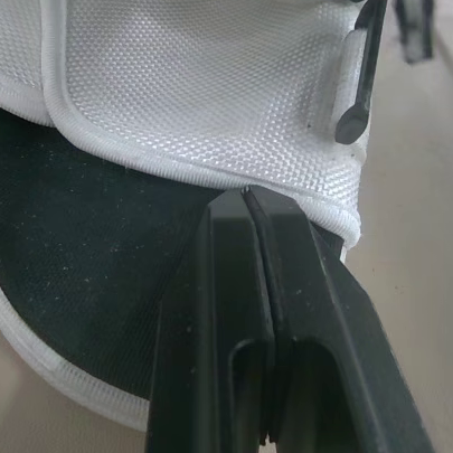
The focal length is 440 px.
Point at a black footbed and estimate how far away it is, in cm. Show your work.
Pixel: (60, 243)
Edge pixels: (37, 335), (103, 160)
Size in the image = √((103 - 37)² + (335 - 160)²) = 187 px
Physical size ≈ 4.2 cm
Depth = focal length × physical size / size in the image = 440 × 4.2 / 187 = 9.9 cm
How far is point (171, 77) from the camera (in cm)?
11.5
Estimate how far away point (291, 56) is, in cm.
11.7
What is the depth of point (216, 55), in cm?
11.9
